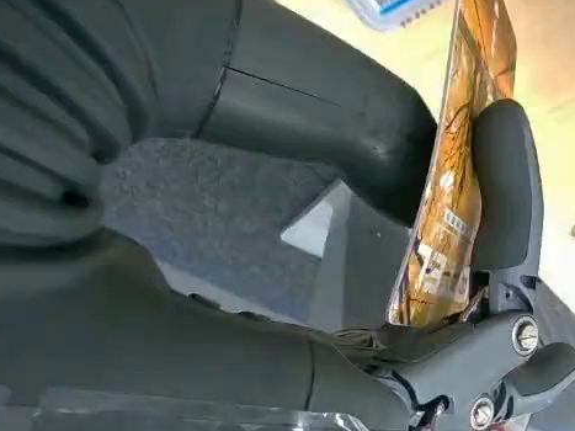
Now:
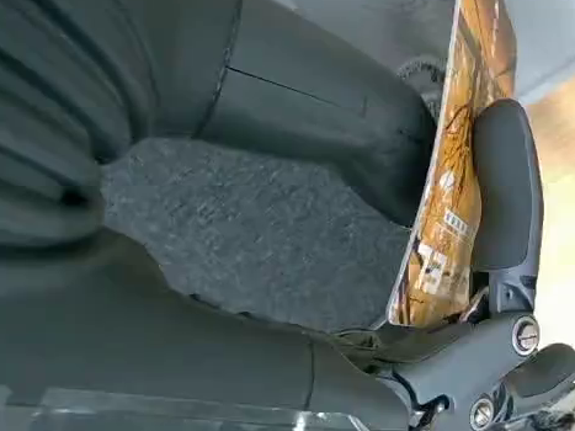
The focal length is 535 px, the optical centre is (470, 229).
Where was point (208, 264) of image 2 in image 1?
[130, 148]
